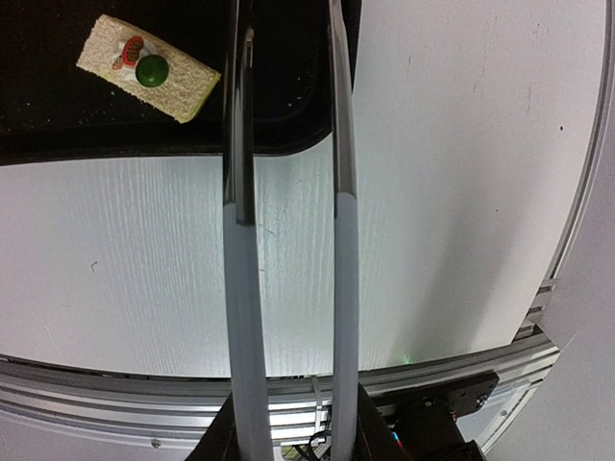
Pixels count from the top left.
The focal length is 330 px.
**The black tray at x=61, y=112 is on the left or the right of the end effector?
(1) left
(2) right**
(1)

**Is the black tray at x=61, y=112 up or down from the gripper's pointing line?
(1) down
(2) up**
(2)

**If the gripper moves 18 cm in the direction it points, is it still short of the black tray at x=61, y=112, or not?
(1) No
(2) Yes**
(1)

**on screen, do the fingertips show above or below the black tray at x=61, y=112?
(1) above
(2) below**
(2)

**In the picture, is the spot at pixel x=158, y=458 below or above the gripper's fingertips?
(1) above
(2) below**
(2)

